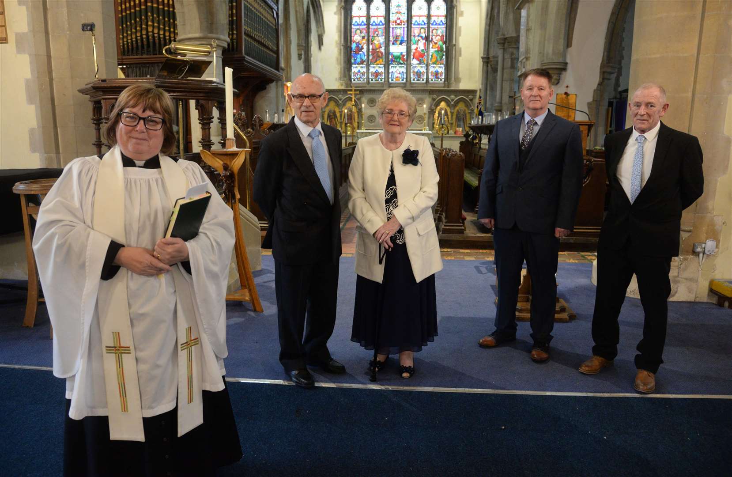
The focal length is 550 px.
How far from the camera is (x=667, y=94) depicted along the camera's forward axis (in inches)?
159

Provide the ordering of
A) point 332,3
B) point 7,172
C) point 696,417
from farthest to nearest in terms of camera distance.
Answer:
point 332,3, point 7,172, point 696,417

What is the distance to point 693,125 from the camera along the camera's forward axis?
4.02 meters

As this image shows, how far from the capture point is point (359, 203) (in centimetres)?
276

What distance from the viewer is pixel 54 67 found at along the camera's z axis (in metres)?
4.82

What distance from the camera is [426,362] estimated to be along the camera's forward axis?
312 cm

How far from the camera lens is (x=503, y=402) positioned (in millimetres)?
2643

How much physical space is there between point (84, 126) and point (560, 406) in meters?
4.63

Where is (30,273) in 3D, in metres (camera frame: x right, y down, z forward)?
(-2.18, 0.23, 3.56)

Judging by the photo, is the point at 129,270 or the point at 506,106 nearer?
the point at 129,270

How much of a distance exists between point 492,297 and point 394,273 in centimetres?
176

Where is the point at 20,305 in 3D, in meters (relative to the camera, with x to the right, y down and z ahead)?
(-2.52, 0.49, 4.00)

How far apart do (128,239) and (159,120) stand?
372 mm

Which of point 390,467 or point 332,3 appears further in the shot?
point 332,3

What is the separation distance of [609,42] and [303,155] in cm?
753

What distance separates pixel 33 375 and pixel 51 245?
1.72 metres

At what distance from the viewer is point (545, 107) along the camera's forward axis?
9.85 ft

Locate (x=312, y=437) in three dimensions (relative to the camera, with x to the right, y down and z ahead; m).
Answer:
(-0.23, 0.84, 2.31)

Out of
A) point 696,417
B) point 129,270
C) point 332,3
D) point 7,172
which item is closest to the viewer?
point 129,270

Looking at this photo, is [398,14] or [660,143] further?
[398,14]

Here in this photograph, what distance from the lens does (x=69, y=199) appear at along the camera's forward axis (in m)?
1.60

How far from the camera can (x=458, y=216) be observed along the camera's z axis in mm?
6043

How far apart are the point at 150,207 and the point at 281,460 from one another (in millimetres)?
1112
